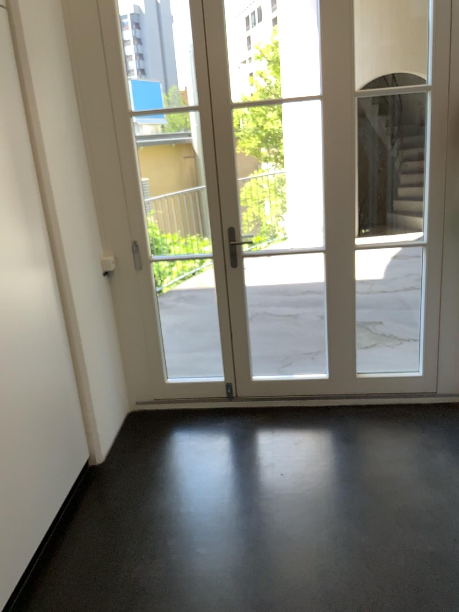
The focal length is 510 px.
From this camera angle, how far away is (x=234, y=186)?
2766mm

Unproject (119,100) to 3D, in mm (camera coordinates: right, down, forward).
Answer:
(-571, -1043, 2693)

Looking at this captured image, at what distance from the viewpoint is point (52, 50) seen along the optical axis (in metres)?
2.30

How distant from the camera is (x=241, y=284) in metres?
2.93

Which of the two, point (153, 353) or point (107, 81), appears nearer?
point (107, 81)

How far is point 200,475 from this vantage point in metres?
2.53

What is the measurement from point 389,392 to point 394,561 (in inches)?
47.9

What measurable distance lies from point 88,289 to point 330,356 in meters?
1.40

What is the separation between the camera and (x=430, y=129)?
8.41 feet

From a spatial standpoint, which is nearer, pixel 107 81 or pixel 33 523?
pixel 33 523

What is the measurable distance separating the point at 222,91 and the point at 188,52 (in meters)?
0.25

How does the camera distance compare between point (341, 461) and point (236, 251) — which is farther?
point (236, 251)

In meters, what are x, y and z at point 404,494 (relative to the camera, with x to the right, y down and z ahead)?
(0.78, 0.87, 2.28)

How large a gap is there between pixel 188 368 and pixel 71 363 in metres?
0.88

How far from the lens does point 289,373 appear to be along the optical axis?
11.0ft

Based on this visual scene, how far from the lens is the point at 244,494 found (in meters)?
2.37

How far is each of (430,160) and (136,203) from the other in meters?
1.57

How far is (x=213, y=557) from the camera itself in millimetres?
2027

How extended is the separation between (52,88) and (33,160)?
0.38m

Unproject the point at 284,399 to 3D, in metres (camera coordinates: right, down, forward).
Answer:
(0.34, 0.61, 3.11)

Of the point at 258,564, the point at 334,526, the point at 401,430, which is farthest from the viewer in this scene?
the point at 401,430

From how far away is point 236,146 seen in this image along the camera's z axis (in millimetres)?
2709

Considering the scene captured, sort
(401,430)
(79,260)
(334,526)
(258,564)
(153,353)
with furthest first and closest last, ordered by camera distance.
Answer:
(153,353)
(401,430)
(79,260)
(334,526)
(258,564)
